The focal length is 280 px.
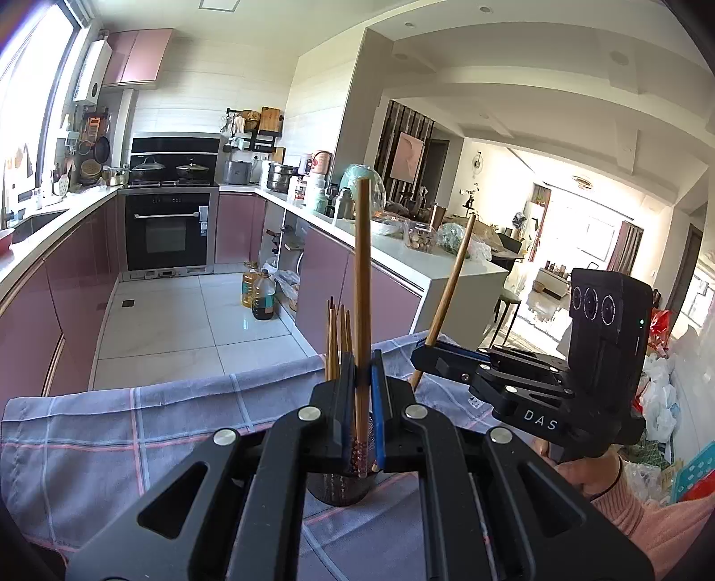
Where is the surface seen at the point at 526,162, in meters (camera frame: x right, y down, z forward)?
(3.379, -2.583, 4.393)

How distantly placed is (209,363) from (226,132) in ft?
6.971

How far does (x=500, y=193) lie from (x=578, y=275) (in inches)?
228.98

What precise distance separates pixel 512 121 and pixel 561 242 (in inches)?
117.58

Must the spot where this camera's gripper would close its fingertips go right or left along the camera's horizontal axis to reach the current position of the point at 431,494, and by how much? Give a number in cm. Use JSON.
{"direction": "right", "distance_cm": 1.6}

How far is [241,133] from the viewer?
2.183 m

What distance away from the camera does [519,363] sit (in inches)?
6.92

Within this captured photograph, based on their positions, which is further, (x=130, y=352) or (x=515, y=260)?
(x=515, y=260)

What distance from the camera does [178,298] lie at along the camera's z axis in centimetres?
174.6

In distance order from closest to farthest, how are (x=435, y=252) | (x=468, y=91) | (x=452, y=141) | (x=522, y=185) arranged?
(x=435, y=252) → (x=468, y=91) → (x=452, y=141) → (x=522, y=185)

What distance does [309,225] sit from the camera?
140.7cm

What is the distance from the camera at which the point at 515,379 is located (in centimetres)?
13.8

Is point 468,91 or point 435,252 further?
point 468,91

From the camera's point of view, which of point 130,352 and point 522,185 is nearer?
point 130,352

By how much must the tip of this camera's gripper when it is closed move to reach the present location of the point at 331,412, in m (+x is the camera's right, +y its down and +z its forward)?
(-0.009, 0.005, -0.049)

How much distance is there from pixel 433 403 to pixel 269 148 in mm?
2793

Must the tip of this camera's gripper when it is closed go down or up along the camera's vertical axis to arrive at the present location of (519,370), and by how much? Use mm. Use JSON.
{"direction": "down", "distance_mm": 26}

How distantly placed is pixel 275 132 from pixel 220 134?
582mm

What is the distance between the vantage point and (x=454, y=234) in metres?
1.164

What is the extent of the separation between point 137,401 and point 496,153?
5.843 m

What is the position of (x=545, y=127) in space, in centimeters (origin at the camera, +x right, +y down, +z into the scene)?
(235.4, -205.0, 243.2)

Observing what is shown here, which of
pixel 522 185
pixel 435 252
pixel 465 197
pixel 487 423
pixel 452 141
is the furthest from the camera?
pixel 522 185

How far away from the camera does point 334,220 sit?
4.273ft

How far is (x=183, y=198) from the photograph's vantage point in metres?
1.764

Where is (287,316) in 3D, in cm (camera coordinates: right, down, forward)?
(-48.3, 17.7, 177.5)

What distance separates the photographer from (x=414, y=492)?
0.270m

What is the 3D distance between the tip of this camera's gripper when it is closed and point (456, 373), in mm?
68
